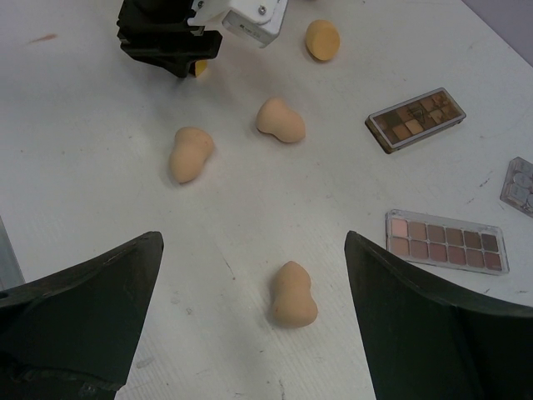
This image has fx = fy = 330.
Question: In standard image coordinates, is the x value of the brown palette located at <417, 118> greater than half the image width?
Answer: yes

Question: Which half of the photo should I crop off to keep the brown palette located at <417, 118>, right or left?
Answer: left

